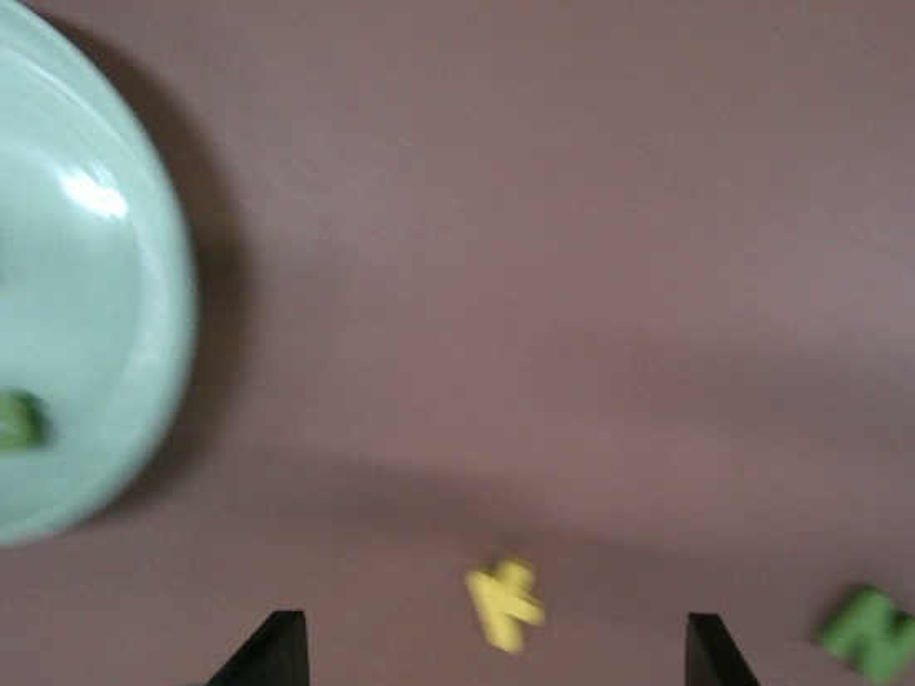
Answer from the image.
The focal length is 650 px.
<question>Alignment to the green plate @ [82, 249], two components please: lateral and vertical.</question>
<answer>left: 15.8 cm; up: 11.3 cm</answer>
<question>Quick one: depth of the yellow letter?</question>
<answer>25.3 cm</answer>
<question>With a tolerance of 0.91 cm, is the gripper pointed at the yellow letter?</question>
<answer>no</answer>
